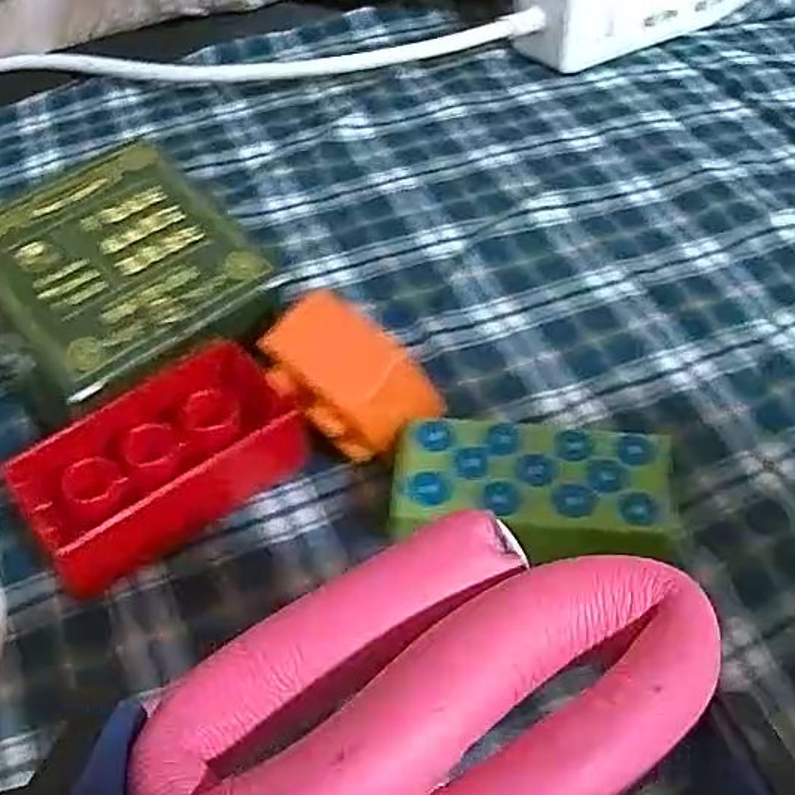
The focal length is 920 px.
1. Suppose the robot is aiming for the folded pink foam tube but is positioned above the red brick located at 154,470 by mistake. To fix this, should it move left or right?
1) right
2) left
1
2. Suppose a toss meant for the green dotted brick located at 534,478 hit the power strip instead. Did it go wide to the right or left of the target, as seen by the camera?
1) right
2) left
1
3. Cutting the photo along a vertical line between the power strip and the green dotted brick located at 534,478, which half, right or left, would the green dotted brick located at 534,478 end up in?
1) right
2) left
2
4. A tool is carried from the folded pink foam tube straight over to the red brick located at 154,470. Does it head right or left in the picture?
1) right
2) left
2
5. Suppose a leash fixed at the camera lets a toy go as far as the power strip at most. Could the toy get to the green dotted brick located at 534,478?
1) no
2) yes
2
